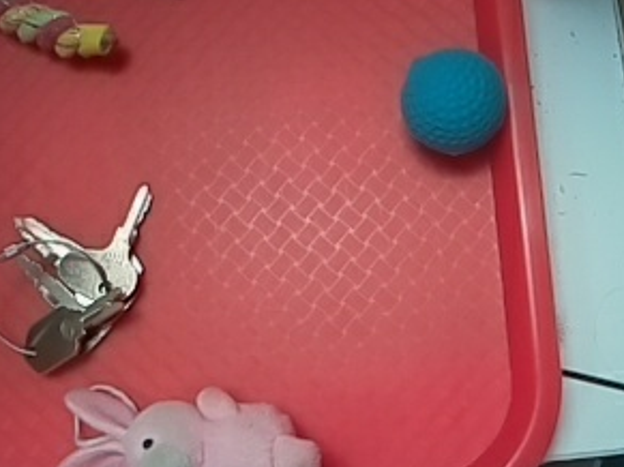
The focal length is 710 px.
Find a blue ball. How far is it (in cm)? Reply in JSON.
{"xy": [453, 101], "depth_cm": 26.9}
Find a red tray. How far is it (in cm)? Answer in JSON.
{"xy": [539, 324], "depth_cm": 27.9}
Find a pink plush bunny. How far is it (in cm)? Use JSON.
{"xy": [198, 457], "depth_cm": 26.3}
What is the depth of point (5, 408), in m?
0.29
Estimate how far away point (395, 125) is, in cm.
29.8
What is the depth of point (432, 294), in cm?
29.2
